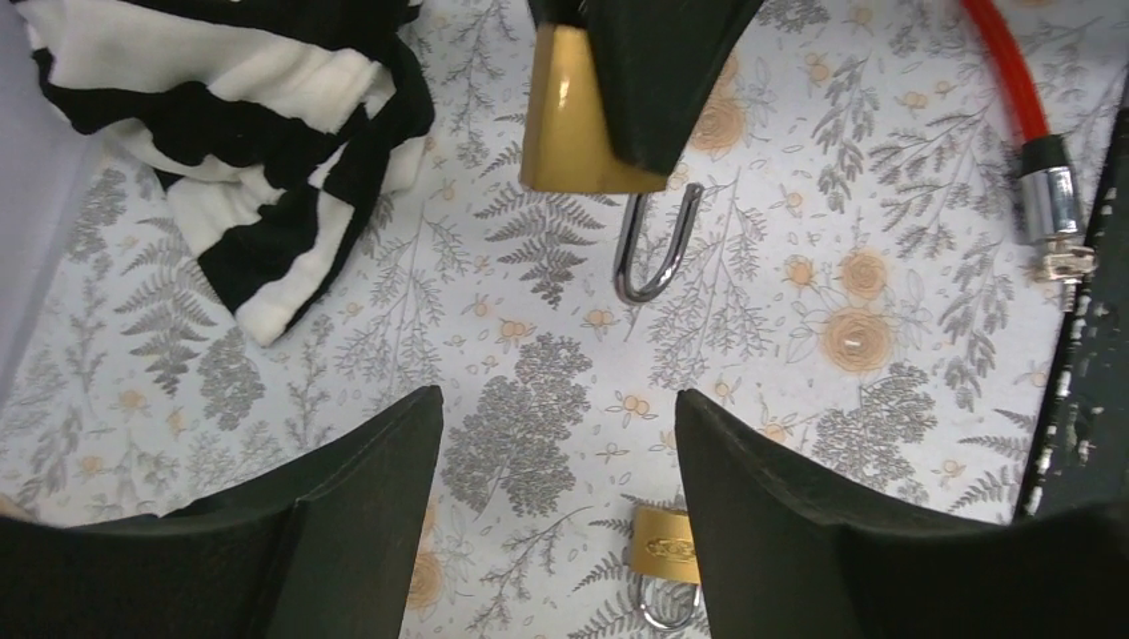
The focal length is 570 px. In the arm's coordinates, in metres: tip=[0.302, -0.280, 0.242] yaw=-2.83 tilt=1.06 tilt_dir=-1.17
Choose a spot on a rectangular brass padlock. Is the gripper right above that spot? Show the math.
Rectangular brass padlock: pixel (665, 555)
Where the gripper would land: (618, 415)
Gap right in the image ≈ 0.028 m
Gap up in the image ≈ -0.084 m
Image right, in the arm's axes = (cos(yaw), sin(yaw)) = (cos(-2.83), sin(-2.83)) = (-0.952, -0.307)
Image up, in the arm's axes = (-sin(yaw), cos(yaw)) = (0.307, -0.952)
Move = gap right · image right + gap up · image up = 0.028 · (-0.952, -0.307) + (-0.084) · (0.307, -0.952) = (-0.052, 0.071) m
Goal = tip + move = (0.302, -0.280) + (-0.052, 0.071) = (0.250, -0.209) m
Length of the move = √((-0.052)² + 0.071²) = 0.088 m
Lined up (within 0.02 m)? 0.088 ≥ 0.02, so no
